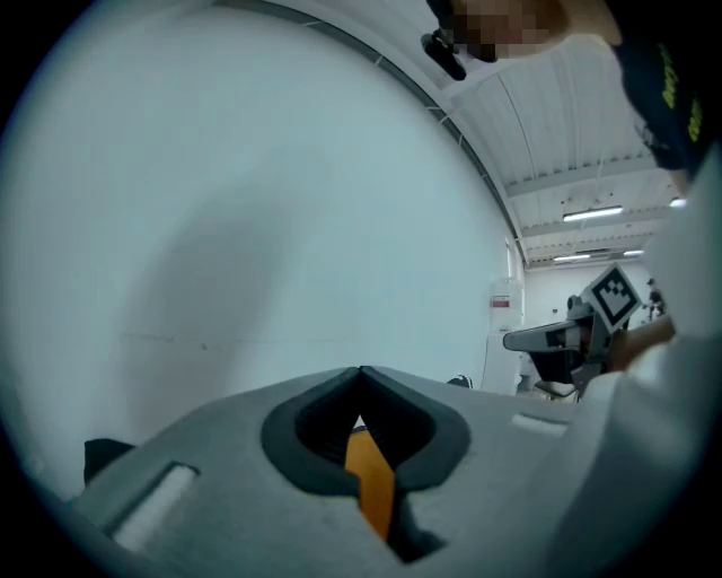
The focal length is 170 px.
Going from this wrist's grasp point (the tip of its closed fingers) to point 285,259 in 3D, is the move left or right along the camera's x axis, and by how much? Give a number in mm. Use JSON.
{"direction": "left", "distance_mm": 184}

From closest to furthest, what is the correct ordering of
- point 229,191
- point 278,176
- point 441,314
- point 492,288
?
point 229,191, point 278,176, point 441,314, point 492,288

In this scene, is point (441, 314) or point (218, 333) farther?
point (441, 314)

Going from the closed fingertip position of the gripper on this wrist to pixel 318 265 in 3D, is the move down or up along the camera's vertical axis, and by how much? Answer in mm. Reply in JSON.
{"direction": "up", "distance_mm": 105}

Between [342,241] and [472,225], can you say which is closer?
[342,241]

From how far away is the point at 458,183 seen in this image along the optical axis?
3.500 ft

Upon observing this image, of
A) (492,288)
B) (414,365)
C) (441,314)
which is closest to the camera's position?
(414,365)

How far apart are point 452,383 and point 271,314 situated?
0.929 m

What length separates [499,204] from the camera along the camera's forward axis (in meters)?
2.194

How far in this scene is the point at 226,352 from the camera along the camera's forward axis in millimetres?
284

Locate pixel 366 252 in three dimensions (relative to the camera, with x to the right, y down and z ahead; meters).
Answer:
(0.011, -0.103, 0.510)

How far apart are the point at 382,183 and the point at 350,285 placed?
0.408m

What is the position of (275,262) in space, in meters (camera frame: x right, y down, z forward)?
(-0.195, -0.053, 0.357)

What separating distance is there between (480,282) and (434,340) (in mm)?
759

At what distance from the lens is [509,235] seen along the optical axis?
280.2 centimetres

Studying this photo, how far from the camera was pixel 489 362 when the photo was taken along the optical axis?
3.899 feet

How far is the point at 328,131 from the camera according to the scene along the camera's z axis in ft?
1.466

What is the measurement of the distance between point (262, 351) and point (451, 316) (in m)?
0.848

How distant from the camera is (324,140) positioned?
0.437 m

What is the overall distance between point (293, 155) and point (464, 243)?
1046mm

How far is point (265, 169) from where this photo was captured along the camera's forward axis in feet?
1.115

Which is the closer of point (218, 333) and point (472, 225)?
point (218, 333)

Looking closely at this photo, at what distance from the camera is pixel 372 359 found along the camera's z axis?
0.505m

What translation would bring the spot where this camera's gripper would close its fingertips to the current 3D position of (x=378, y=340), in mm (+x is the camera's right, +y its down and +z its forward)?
(43, 118, 411)

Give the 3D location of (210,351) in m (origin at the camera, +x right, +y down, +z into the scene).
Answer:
(-0.308, 0.133, 0.264)

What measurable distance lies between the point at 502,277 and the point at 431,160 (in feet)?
5.676

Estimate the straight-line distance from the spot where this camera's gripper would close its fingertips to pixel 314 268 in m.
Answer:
0.341
